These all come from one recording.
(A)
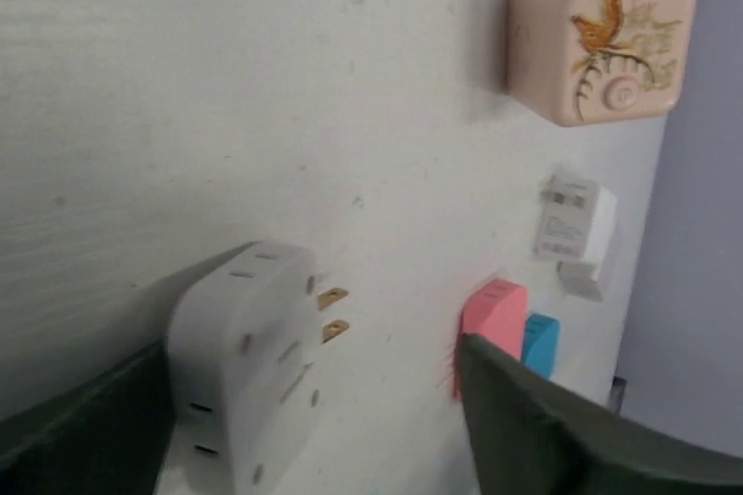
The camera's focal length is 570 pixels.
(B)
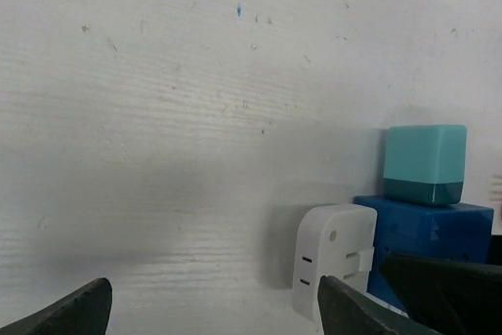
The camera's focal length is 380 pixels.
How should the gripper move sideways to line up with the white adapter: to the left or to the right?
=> right
